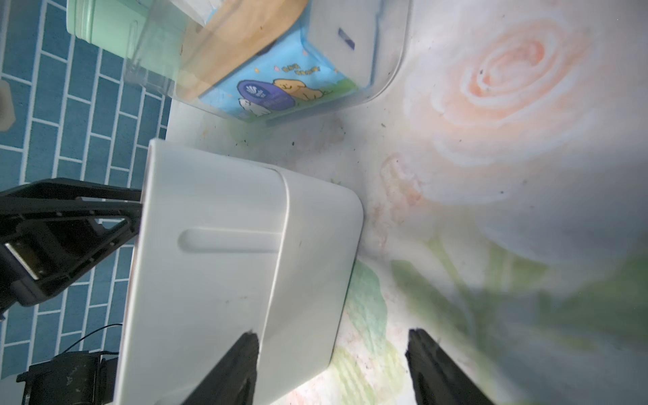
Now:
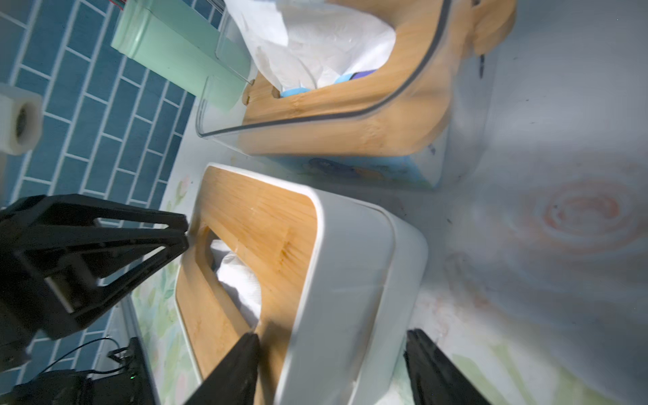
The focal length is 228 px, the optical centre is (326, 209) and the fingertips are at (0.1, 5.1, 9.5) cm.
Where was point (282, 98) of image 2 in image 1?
[202, 29]
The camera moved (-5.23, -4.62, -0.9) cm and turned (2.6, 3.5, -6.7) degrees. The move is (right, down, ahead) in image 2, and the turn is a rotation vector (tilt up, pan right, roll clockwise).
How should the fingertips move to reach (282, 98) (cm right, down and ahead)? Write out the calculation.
Same point in image 1: (202, 29)
Lens distortion: small
Corrected for the turn = (202, 29) rotated by (-2.6, -3.5, 6.7) degrees = (210, 26)
Shift in x = 210 - 282 = -72 px
Pixels from centre = 210 - 326 = -116 px
Depth = (focal length * move right - pixels from centre * move ahead) / shift = (228 * (-5.23) - (-116) * (-0.9)) / (-72) = (-1192.44 - 104.4) / (-72) = -1296.84 / (-72) = 18.0 cm
Right of the camera ≈ -3.5 cm
Down from the camera ≈ -8.2 cm
From the fingertips = (right, down, depth) - fingertips = (-3.5, -8.2, 18.0) - (0.1, 5.1, 9.5) = (-3.6, -13.3, 8.5) cm
Between the fingers? no
